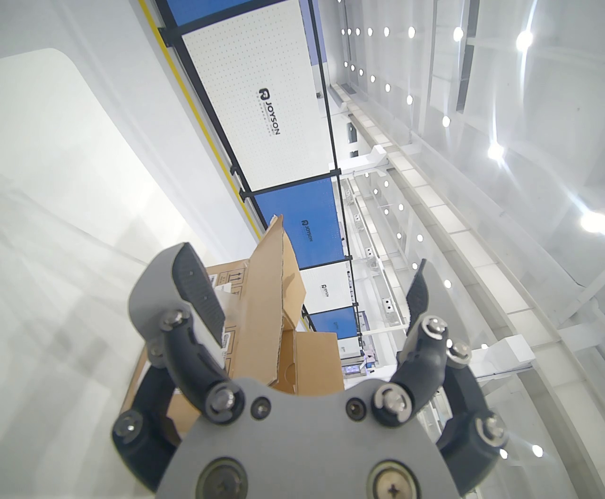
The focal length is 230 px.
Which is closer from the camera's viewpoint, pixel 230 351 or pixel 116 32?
pixel 230 351

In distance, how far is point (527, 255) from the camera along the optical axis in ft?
12.607

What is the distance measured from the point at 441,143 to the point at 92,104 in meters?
6.507

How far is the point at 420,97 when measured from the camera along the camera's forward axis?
532.9 cm

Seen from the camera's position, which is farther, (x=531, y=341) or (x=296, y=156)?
(x=531, y=341)

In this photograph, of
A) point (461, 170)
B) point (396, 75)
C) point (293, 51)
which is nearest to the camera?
point (293, 51)

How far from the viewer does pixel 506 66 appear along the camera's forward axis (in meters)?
3.274

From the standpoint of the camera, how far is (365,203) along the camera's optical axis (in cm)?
765.8

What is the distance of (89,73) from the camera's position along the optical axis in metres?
0.957

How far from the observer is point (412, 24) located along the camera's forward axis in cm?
478.8

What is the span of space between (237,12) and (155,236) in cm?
210.0

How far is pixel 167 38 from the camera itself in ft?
5.363

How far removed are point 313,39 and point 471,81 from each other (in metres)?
4.099

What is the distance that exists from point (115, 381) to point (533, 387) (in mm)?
5869

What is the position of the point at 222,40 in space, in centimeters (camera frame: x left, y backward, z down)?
(68.0, -167.6, -164.2)

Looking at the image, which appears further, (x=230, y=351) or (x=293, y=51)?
(x=293, y=51)

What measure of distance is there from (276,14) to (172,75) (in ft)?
3.001

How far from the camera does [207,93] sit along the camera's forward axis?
1.925 m

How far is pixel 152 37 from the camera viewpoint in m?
1.469

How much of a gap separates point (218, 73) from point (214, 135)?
53.6 cm

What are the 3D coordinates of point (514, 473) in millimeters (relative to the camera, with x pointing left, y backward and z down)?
(-4127, -3832, 4499)

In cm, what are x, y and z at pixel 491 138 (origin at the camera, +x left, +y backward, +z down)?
(-337.3, -397.6, -205.3)

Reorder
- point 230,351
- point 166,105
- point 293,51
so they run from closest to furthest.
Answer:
point 230,351 → point 166,105 → point 293,51
